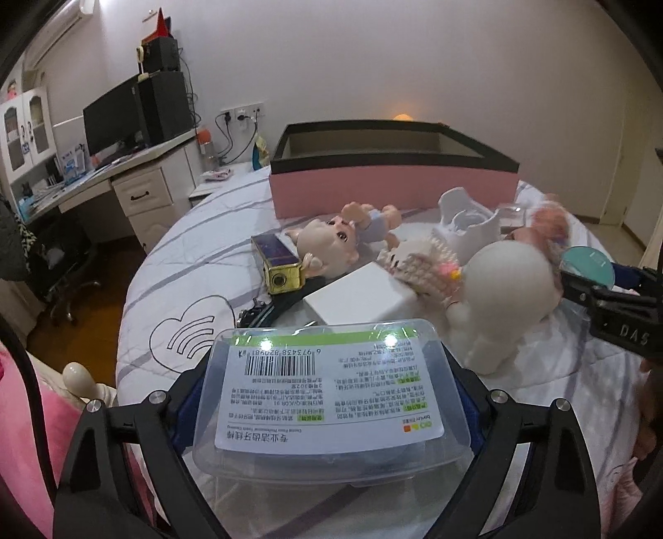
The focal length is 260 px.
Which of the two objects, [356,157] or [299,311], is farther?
[356,157]

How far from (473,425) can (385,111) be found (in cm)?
144.4

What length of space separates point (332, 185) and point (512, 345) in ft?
0.61

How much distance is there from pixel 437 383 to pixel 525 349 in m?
0.09

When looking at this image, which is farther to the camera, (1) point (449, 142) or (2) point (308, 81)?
(2) point (308, 81)

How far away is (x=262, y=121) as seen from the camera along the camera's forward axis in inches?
45.61

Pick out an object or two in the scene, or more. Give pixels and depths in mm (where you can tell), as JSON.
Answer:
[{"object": "gold-and-blue box", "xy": [278, 265], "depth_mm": 134}, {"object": "white box", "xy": [361, 299], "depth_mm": 125}, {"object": "white barcode label", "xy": [332, 398], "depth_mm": 73}, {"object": "doll", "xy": [336, 241], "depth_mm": 152}, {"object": "desk", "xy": [104, 183]}]

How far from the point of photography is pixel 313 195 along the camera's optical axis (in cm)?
22.3

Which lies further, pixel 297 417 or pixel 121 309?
pixel 121 309

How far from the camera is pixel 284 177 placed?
0.21 m

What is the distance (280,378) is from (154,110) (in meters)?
1.27

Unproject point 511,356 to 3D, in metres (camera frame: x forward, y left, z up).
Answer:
(0.108, -0.102, -0.046)

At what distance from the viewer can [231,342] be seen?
3.50 inches

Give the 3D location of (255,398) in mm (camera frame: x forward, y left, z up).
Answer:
(72, 22, -40)

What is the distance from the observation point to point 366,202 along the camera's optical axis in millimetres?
230

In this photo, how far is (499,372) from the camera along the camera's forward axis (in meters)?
0.10

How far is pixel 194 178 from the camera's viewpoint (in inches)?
42.55

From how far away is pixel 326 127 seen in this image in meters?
0.37
